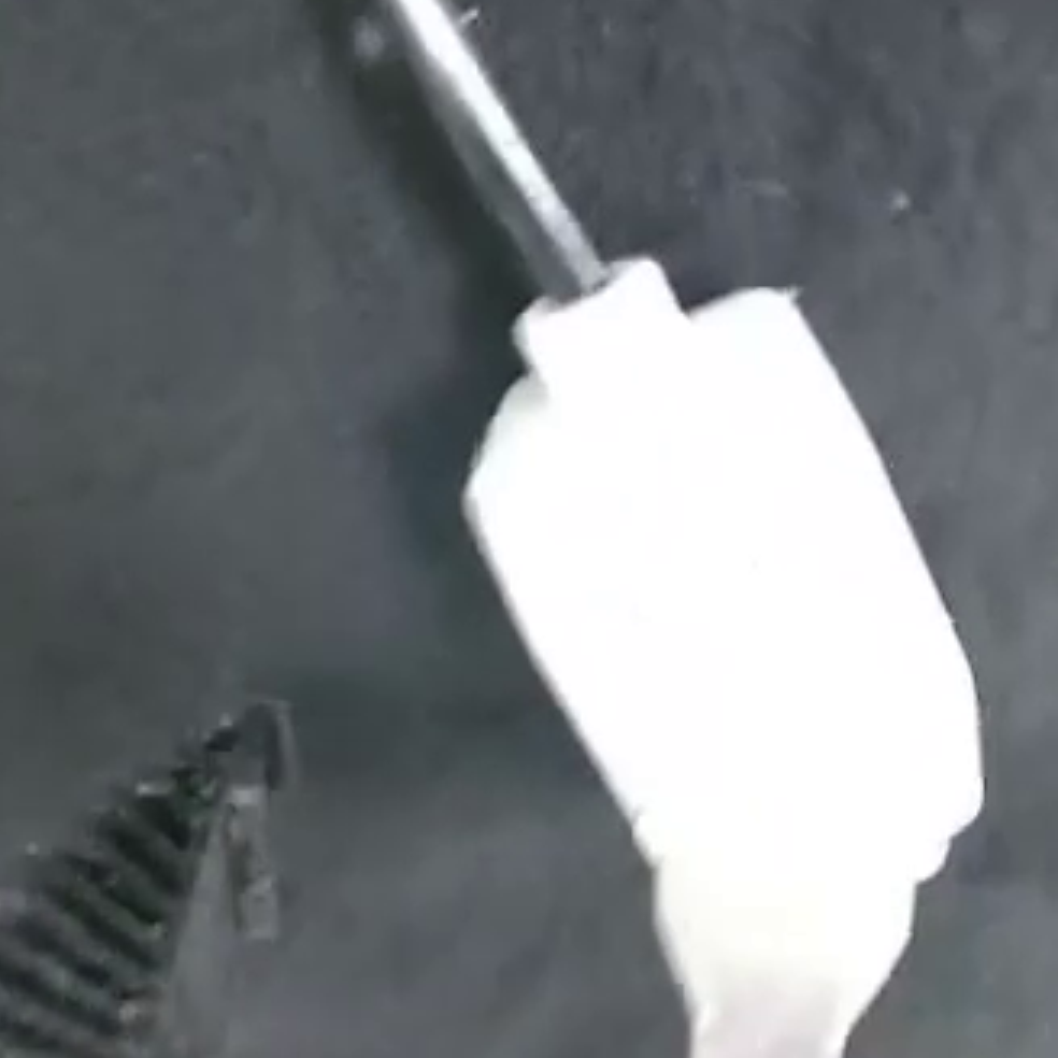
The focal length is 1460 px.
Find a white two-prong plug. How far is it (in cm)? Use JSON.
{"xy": [727, 575], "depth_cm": 12.5}
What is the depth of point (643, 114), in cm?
12.5
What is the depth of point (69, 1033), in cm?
9.1
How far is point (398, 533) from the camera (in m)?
0.146
